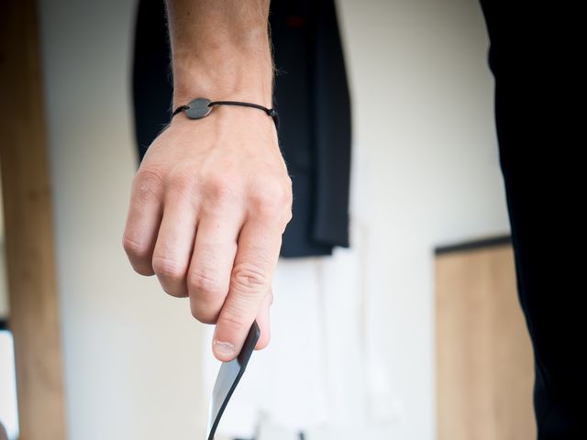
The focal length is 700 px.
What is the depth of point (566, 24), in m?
0.482
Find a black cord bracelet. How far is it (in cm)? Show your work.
Location: (207, 104)
Opposite edges: (177, 107), (276, 111)
Span in the image = sqrt((276 - 177)^2 + (111 - 107)^2) = 99 px
True span: about 6.2 cm
Depth = focal length * true span / span in the image = 700 * 6.2 / 99 = 43.8 cm
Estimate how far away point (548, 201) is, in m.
0.515
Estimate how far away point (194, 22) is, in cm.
44.5
